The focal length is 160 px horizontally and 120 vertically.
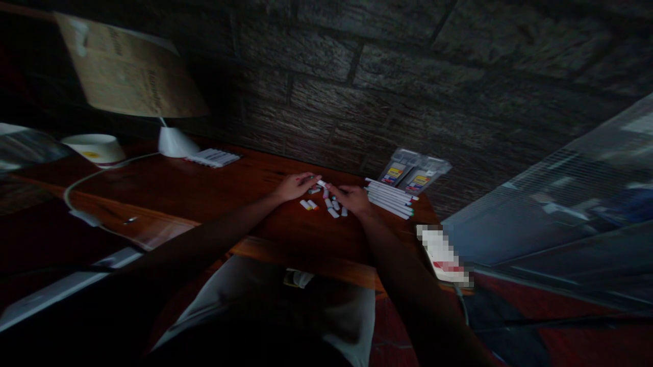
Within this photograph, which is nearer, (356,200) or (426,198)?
(356,200)

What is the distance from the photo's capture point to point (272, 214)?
0.380 metres

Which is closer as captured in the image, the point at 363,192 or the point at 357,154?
the point at 363,192

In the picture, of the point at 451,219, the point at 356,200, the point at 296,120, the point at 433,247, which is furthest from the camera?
the point at 451,219

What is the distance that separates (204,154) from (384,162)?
0.573 meters

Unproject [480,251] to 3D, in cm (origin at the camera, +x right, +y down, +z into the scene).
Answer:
(102.0, 60.0, 110.3)

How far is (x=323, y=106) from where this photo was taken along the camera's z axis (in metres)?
0.472

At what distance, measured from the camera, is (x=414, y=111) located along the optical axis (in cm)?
43.8

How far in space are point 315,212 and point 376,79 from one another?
464mm

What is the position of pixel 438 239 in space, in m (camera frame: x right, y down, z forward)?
(0.284, 0.187, 0.424)

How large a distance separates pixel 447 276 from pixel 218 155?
70.3 centimetres

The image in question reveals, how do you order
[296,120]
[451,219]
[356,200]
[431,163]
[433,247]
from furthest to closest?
[451,219] → [296,120] → [431,163] → [433,247] → [356,200]

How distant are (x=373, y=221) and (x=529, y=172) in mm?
3503

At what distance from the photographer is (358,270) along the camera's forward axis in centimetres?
37.4

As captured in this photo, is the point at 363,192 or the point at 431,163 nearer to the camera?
the point at 363,192

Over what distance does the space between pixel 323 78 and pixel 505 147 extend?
0.560 m

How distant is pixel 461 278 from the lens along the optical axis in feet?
0.988

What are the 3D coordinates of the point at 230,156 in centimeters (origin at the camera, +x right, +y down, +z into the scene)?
(-31.7, -12.2, 52.1)

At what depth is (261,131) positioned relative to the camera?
578 mm

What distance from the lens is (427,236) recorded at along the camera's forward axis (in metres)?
0.411

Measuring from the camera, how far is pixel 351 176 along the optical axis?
1.939ft

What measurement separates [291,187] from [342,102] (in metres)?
0.348

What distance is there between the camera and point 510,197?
1692mm
